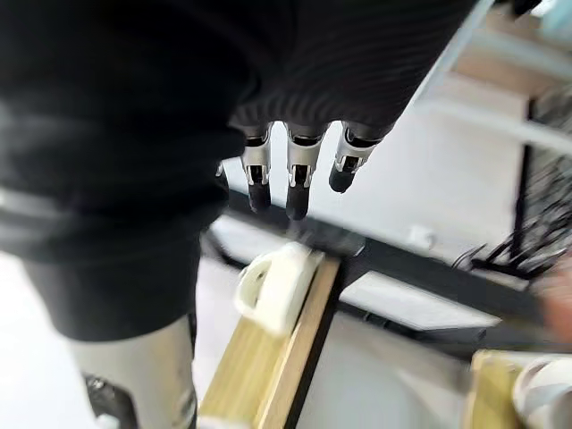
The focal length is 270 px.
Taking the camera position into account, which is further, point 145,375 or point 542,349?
point 542,349

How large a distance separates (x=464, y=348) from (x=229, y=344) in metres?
0.32

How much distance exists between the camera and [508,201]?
111.7 cm

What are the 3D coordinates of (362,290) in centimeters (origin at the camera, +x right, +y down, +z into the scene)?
(9.1, 6.9, 29.0)

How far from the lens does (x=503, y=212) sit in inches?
43.38

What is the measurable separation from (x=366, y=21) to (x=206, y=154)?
36 millimetres

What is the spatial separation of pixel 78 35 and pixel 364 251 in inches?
8.99

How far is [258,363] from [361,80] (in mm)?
421

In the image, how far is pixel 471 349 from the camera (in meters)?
0.31

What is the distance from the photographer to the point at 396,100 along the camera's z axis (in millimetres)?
70

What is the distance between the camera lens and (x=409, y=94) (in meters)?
0.07

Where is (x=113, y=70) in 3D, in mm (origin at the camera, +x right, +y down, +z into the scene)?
(-22, -21, 36)

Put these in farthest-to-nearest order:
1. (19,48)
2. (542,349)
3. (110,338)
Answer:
(542,349)
(110,338)
(19,48)

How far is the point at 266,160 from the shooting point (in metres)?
0.14

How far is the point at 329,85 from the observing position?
0.06 metres

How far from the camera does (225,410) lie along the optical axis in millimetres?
385

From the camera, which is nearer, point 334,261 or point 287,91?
point 287,91

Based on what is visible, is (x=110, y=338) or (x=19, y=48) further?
(x=110, y=338)

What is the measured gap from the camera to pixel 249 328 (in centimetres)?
42.3

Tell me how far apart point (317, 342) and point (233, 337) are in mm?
214

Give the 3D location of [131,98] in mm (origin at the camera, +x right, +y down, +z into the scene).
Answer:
(-21, -19, 39)

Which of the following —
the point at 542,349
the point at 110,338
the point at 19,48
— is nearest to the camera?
the point at 19,48
